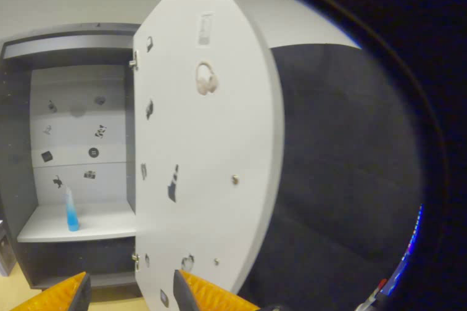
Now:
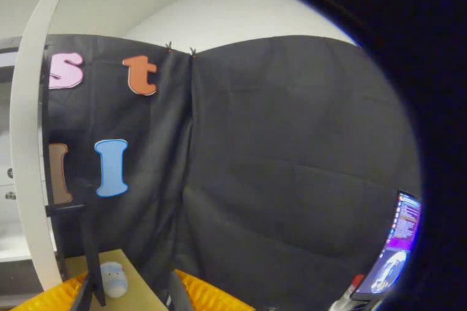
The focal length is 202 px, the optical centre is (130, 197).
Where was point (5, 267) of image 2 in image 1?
[80, 246]
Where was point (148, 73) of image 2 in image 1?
hidden
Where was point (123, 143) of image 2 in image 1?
hidden
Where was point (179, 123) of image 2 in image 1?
hidden
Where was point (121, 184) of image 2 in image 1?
hidden
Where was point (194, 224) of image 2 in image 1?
hidden
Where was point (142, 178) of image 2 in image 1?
hidden
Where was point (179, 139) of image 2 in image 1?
hidden
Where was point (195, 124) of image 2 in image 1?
hidden
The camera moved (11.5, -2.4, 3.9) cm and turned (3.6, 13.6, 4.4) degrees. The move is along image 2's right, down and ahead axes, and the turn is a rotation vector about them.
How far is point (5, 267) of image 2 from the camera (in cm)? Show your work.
In image 1: (80, 246)
Lens distortion: too large to triangulate
Depth by eye ≈ 64.4 cm
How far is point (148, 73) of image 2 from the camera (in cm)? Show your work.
In image 1: hidden, so can't triangulate
Depth by eye ≈ 89.2 cm
